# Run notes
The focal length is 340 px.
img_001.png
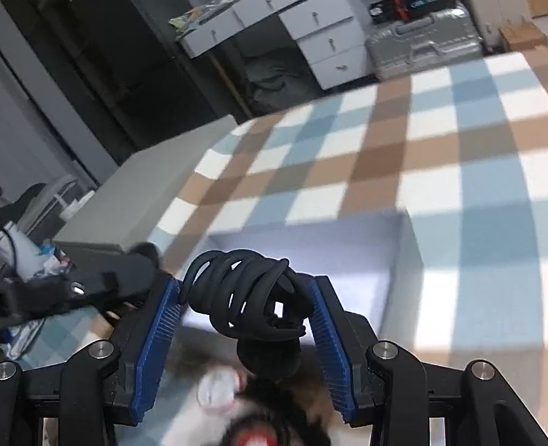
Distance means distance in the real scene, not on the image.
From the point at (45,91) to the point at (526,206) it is 326.9 cm.
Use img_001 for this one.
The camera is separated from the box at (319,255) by 26.9 cm.
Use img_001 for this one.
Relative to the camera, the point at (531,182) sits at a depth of 22.8 cm.
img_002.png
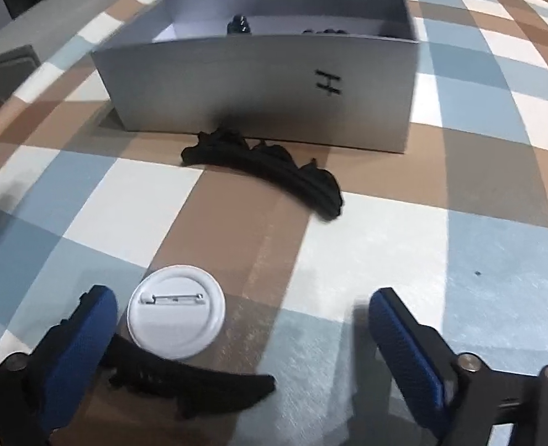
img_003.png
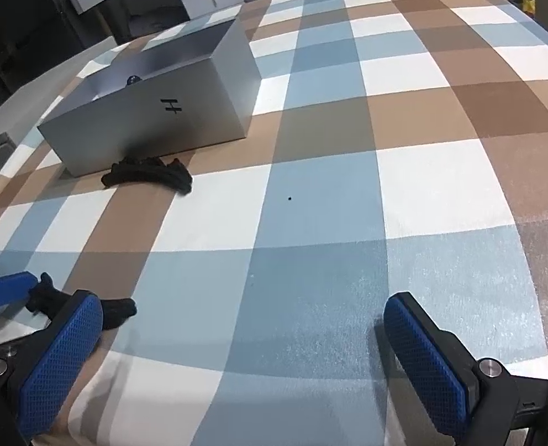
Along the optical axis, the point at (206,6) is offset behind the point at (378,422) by 135.4 cm.
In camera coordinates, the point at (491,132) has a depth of 16.6 cm.
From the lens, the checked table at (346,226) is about 15.9 cm away.
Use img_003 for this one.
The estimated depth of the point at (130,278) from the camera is 17.7 cm.
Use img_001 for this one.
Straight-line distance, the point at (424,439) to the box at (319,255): 21.9 cm.
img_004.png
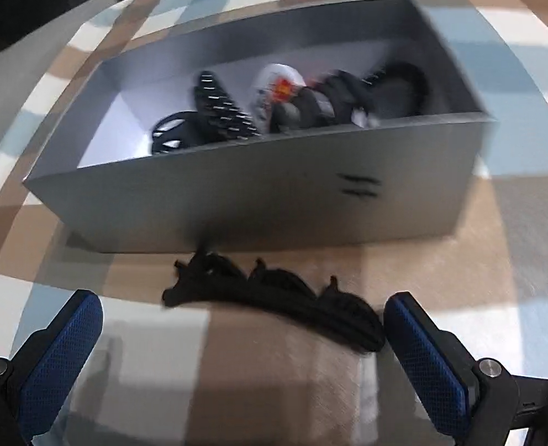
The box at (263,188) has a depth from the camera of 11.1 cm.
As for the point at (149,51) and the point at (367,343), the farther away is the point at (149,51).
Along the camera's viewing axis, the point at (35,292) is 16.8 cm out.
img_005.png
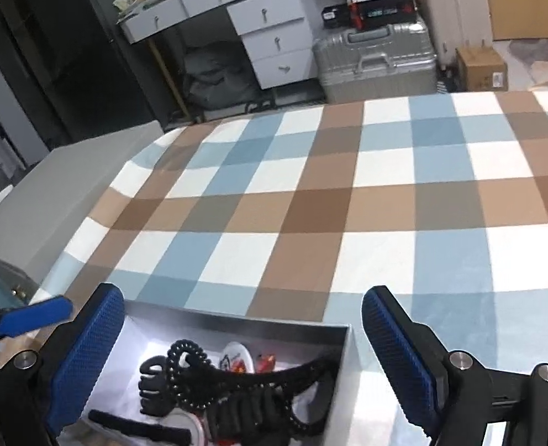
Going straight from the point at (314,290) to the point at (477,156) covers 21.9 cm.
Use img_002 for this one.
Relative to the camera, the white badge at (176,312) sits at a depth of 13.0 cm.
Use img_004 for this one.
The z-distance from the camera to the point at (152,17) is 37.3 cm.
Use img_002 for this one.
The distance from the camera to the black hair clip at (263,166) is 16.2 cm.
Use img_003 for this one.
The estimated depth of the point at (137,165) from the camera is 23.4 cm.
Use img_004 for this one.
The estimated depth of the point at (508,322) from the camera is 10.4 cm.
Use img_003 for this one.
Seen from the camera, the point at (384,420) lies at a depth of 9.9 cm.
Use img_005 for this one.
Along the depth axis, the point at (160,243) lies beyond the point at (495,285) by 16.5 cm.
